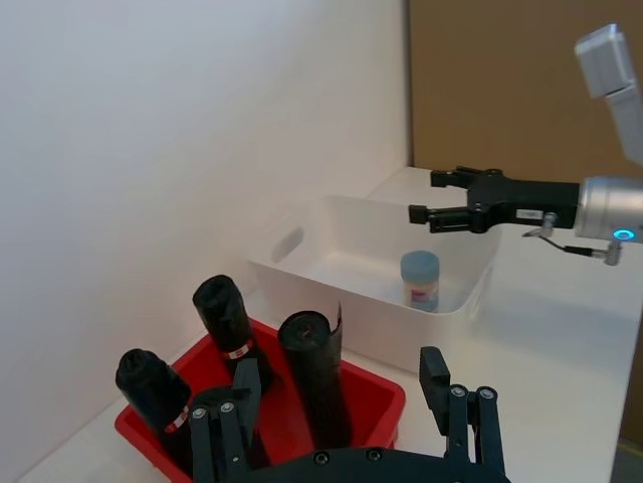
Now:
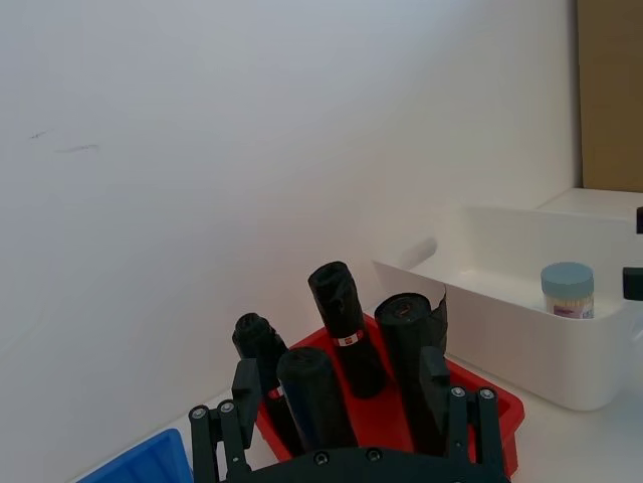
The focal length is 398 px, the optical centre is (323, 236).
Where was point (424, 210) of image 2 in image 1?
[288, 198]
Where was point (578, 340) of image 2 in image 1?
[439, 329]
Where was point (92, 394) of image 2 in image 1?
out of view
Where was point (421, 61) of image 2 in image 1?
[282, 48]
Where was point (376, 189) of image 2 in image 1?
[242, 182]
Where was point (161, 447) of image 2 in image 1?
out of view
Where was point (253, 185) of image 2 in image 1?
[107, 189]
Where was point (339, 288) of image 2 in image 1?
[228, 306]
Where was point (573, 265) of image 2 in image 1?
[424, 253]
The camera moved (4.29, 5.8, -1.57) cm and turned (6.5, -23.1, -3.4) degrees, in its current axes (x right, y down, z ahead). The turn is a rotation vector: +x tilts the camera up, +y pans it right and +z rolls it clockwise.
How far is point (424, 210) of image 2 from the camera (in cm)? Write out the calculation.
Same point in image 1: (288, 198)
Lens distortion: small
With the camera's turn undone = (288, 198) rotated by (-6.5, 23.1, 3.4) degrees = (454, 246)
Parallax in y = 246 - 210 = 36 px
Pixels from centre = 246 - 236 = 10 px
Depth = (focal length * move down - pixels from centre * move ahead) / parallax = (398 * 5.8 - 10 * (-1.57)) / 36 = (2308.4 - (-15.7)) / 36 = 2324.1 / 36 = 64.6 cm
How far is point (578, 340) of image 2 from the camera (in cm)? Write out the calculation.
Same point in image 1: (439, 329)
Lens distortion: small
With the camera's turn undone = (439, 329) rotated by (-6.5, 23.1, 3.4) degrees = (650, 423)
Parallax in y = 423 - 340 = 83 px
Pixels from centre = 423 - 236 = 187 px
Depth = (focal length * move down - pixels from centre * move ahead) / parallax = (398 * 5.8 - 187 * (-1.57)) / 83 = (2308.4 - (-293.59)) / 83 = 2601.99 / 83 = 31.3 cm
